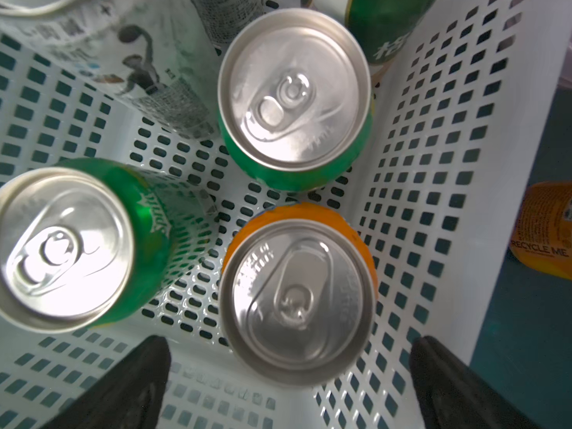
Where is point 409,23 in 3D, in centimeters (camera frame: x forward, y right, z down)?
(11.8, 5.7, -8.2)

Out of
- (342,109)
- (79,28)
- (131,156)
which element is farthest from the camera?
(131,156)

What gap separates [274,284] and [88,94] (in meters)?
0.180

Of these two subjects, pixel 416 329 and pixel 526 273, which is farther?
pixel 526 273

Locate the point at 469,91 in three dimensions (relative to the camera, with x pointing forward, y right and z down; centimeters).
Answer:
(14.0, 9.9, -6.2)

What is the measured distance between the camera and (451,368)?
0.078 m

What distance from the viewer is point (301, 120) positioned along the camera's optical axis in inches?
3.71

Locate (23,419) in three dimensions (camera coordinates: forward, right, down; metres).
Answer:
(0.138, -0.137, 0.099)

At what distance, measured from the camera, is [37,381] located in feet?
0.508

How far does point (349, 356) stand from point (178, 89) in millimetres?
123

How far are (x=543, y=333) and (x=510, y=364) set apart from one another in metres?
0.038

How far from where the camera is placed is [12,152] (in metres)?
0.145

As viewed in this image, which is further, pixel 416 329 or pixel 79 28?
pixel 416 329

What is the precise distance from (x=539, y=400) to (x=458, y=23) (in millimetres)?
284

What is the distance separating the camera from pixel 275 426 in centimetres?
18.0

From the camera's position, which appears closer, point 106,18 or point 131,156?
point 106,18

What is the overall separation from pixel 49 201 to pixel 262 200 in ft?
0.447

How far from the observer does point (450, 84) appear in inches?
6.11

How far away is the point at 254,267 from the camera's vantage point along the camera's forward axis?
9.5 cm

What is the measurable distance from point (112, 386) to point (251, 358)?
4.2 cm

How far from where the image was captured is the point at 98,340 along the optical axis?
190mm

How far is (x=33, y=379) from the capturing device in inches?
6.08

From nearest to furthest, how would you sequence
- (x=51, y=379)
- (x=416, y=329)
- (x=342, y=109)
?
(x=342, y=109), (x=416, y=329), (x=51, y=379)
